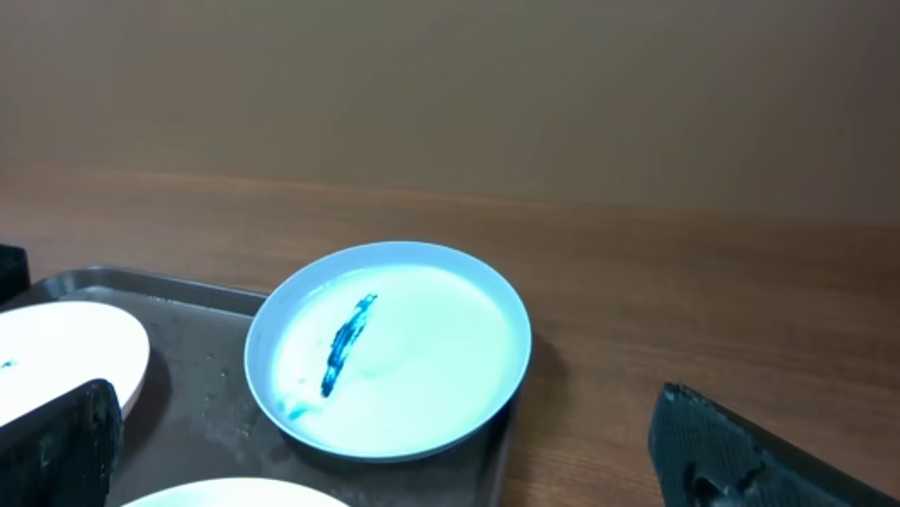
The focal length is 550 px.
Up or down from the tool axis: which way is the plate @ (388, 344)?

down

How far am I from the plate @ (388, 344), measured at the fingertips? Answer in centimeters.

28.6 cm

